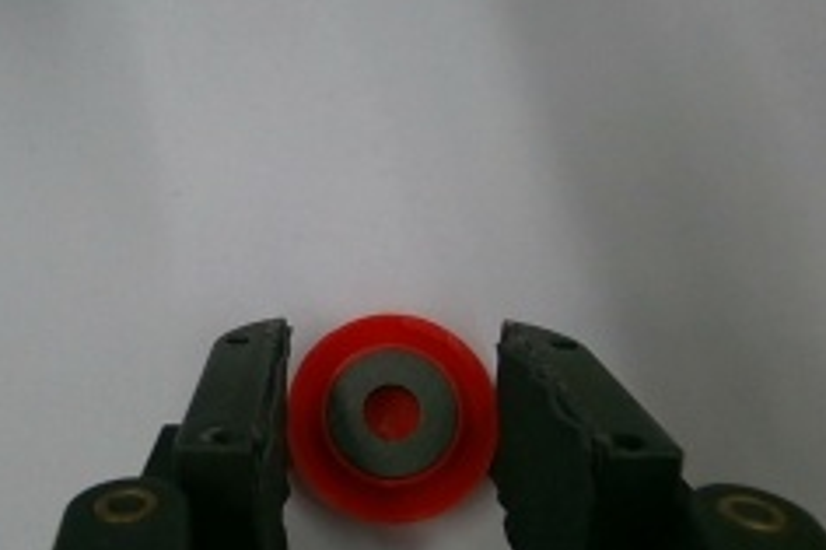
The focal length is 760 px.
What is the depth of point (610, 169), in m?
0.125
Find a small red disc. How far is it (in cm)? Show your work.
Location: (397, 492)
Edge pixels: (292, 418), (495, 418)
Size in pixels = 495 − 292 = 203 px
Real size ≈ 2.3 cm
Depth = focal length × real size ÷ size in pixels = 760 × 2.3 ÷ 203 = 8.6 cm
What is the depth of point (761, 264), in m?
0.121
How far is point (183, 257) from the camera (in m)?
0.120
